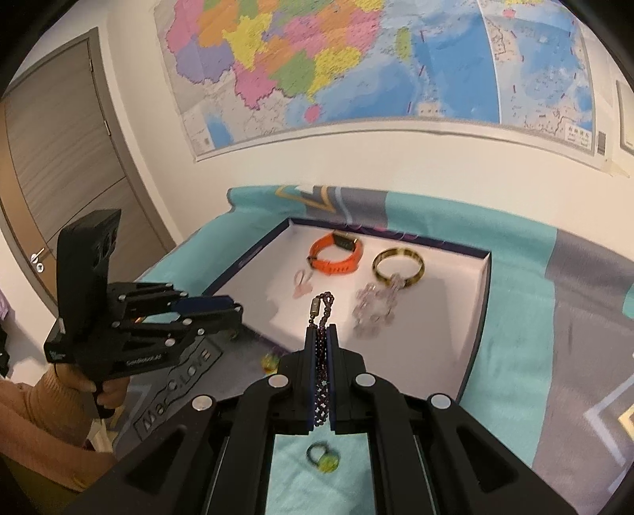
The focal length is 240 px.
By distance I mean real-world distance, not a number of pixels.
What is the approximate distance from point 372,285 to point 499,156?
0.23 meters

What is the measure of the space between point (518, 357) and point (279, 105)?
1.600 ft

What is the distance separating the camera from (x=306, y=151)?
0.39m

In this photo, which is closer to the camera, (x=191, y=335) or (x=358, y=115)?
(x=191, y=335)

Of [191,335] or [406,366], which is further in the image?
[406,366]

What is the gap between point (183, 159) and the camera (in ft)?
2.28

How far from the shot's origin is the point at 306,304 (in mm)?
270

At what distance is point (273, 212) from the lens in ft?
1.67

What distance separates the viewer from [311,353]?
0.10 metres

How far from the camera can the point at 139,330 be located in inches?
5.32

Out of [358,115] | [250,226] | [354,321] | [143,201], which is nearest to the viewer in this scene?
[354,321]

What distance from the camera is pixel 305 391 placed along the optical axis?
0.08m

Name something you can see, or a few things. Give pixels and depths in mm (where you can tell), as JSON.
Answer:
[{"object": "white tray", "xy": [471, 317], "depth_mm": 202}, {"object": "wall map", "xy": [356, 59]}]

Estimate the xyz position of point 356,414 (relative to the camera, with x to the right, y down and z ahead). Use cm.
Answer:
(1.2, 4.4, 6.6)

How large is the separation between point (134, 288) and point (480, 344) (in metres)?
0.33

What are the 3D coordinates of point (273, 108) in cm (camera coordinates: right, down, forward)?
(-8.2, -30.1, 36.2)

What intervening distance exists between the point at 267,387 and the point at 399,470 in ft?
0.16

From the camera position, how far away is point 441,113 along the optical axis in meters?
0.22
